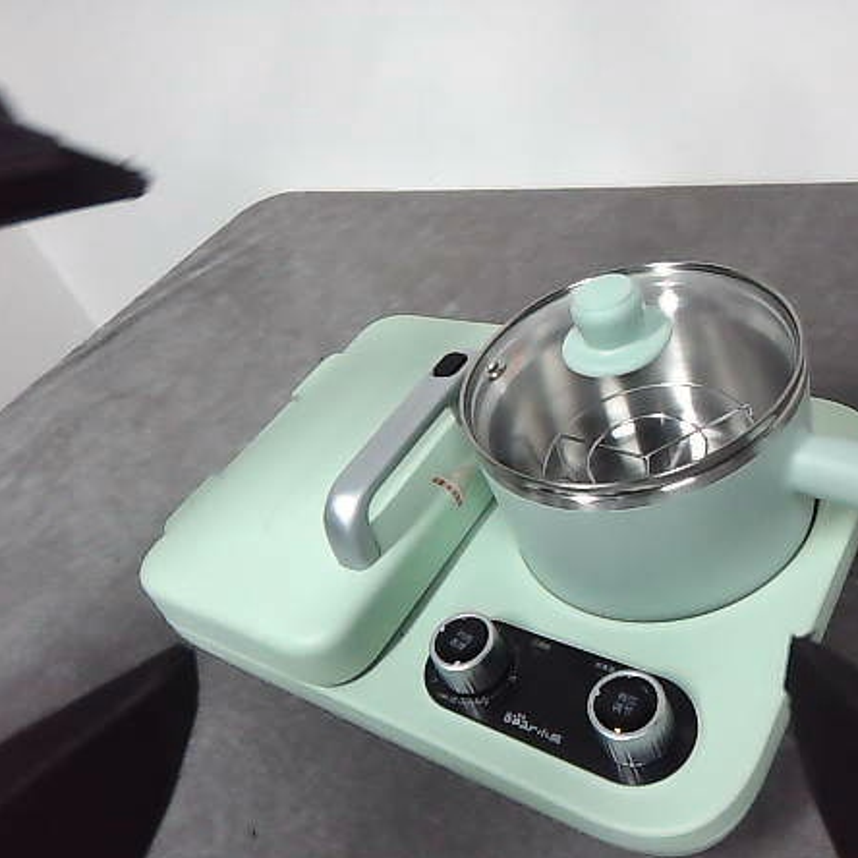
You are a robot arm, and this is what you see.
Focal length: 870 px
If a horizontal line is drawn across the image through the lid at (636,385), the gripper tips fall below it.
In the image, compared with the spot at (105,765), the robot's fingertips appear higher.
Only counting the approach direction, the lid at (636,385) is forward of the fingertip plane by 11 in.
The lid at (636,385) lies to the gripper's right.
